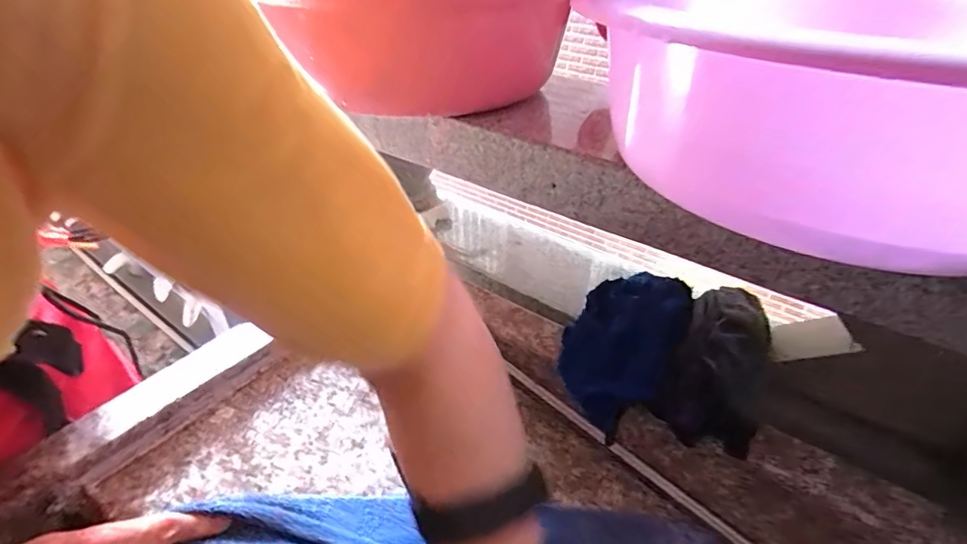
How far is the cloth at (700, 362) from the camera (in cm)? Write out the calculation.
Edges: (746, 290), (688, 446)
True size ≈ 13.4 cm
Apparent size = √((746 - 688)² + (446 - 290)²) = 166 px
Focal length ≈ 470 px
Depth = focal length · true size / apparent size = 470 · 13.4 / 166 = 37.9 cm
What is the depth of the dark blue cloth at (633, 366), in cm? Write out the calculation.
Edges: (677, 278), (585, 417)
True size ≈ 14.6 cm
Apparent size = √((677 - 585)² + (417 - 278)²) = 167 px
Depth = focal length · true size / apparent size = 470 · 14.6 / 167 = 41.1 cm
